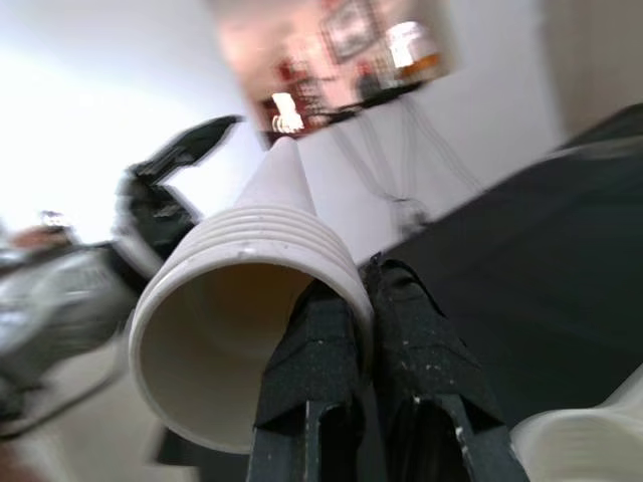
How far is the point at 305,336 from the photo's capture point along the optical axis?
0.212 ft

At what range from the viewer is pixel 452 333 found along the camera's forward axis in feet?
0.23

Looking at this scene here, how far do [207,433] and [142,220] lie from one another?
0.603 ft

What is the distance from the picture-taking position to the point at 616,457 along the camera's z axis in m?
0.15

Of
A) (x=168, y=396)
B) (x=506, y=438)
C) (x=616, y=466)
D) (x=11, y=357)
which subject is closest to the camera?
(x=506, y=438)

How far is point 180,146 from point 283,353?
0.702ft

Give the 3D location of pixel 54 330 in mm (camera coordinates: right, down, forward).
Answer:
(-163, 57, 245)

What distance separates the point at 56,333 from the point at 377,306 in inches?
9.69

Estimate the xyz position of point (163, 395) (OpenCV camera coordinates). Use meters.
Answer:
(-0.032, 0.032, 0.081)

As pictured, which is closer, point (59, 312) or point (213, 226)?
point (213, 226)

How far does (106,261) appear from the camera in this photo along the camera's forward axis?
0.826ft

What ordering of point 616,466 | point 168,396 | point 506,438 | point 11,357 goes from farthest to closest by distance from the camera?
point 11,357
point 616,466
point 168,396
point 506,438

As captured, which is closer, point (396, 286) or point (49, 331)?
point (396, 286)

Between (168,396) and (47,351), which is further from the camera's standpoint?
(47,351)

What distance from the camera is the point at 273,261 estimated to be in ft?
0.23

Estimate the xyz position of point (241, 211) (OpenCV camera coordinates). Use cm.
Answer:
(-1.7, -0.5, 8.8)

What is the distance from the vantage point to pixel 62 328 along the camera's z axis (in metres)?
0.25

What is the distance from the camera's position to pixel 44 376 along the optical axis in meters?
0.26

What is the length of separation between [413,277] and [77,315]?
0.24 metres

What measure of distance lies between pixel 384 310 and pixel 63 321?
0.24 meters

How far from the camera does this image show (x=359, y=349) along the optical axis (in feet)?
0.25

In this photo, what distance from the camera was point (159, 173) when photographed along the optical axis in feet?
0.81

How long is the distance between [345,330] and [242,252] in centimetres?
2.2
